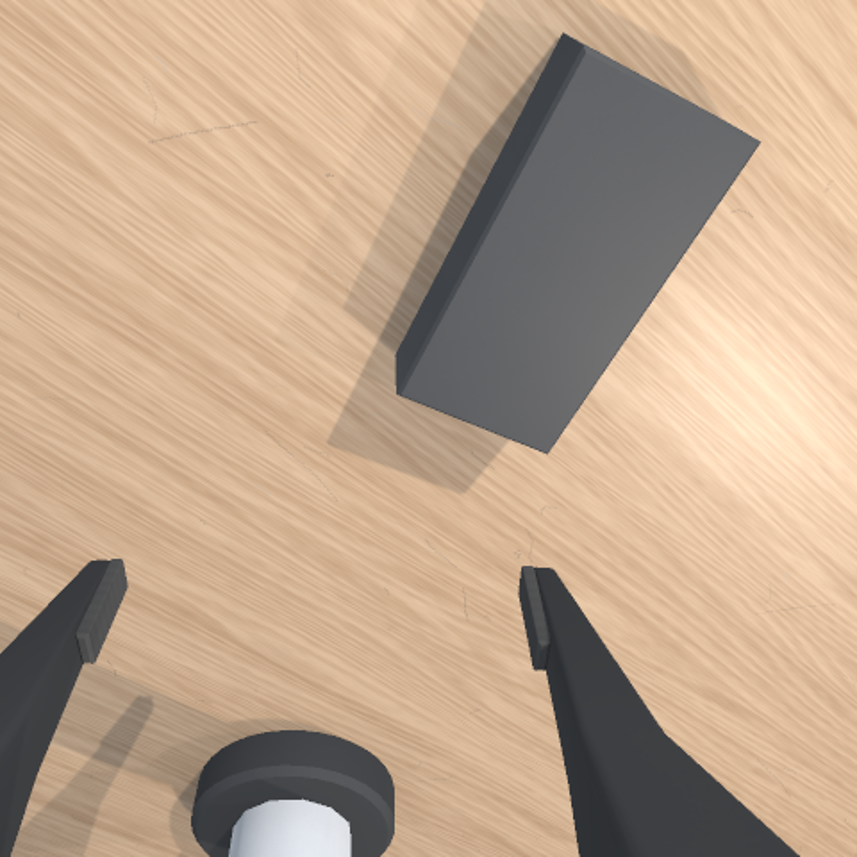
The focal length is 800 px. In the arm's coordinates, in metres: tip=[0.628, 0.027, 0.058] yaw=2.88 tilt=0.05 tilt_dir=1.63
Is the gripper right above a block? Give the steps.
Block: pixel (566, 245)
Where the gripper would land: (348, 287)
Offset right in the picture ≈ 0.056 m
Offset up in the picture ≈ 0.022 m
Picture right, in the arm's axes = (cos(yaw), sin(yaw)) = (cos(2.88), sin(2.88)) = (-0.966, 0.259)
Picture up, in the arm's axes = (-sin(yaw), cos(yaw)) = (-0.259, -0.966)
Move = offset right × picture right + offset up × picture up = 0.056 × (-0.966, 0.259) + 0.022 × (-0.259, -0.966) = (-0.060, -0.007) m
Target = tip + move = (0.628, 0.027) + (-0.060, -0.007) = (0.568, 0.020) m
Distance to move = √((-0.060)² + (-0.007)²) = 0.060 m
Lined up (within 0.02 m)? 0.060 ≥ 0.02, so no
